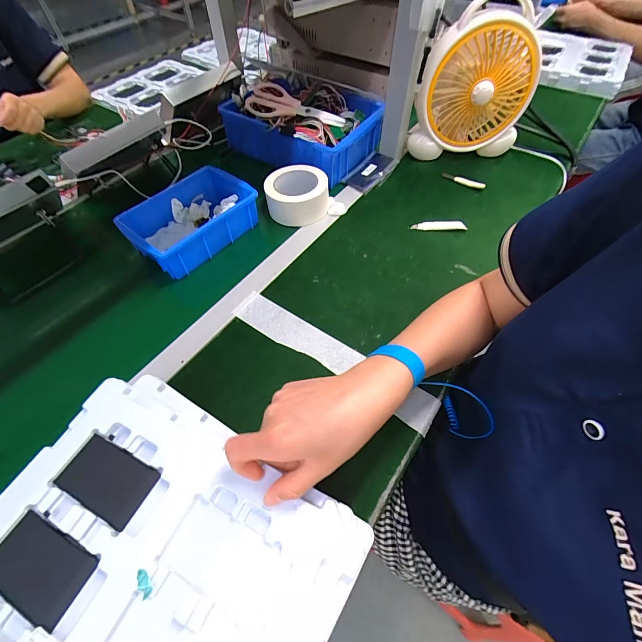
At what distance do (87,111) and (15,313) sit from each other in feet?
2.038

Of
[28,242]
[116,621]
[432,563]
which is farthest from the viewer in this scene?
[28,242]

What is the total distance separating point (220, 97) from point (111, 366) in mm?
609

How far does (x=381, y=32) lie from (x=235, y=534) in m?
0.888

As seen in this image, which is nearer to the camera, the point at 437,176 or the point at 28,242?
the point at 28,242

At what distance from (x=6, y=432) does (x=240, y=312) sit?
37.6cm

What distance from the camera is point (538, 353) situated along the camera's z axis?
0.243 m

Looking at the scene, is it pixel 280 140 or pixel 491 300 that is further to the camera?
pixel 280 140

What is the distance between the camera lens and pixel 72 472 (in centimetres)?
29.9

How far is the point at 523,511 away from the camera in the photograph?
23.8 cm

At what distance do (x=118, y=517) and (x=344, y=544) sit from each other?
0.620 feet

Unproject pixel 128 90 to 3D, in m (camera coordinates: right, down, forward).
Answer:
(-0.504, -0.604, 0.869)

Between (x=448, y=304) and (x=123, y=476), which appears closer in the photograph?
(x=123, y=476)

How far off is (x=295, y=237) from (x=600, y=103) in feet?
2.896

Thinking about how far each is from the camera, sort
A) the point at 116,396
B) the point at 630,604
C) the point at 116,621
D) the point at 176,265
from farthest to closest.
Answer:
the point at 176,265 > the point at 116,396 > the point at 116,621 > the point at 630,604

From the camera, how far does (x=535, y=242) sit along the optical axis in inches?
11.24

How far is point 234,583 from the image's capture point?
251 millimetres

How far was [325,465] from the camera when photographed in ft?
0.851

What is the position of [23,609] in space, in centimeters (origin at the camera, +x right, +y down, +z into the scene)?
(-22.1, 21.4, 24.6)

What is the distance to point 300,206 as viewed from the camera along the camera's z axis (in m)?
0.565

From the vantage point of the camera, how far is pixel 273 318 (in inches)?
19.11

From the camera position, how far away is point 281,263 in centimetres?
54.7

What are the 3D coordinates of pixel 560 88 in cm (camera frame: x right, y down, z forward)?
(63.1, -61.1, 87.3)
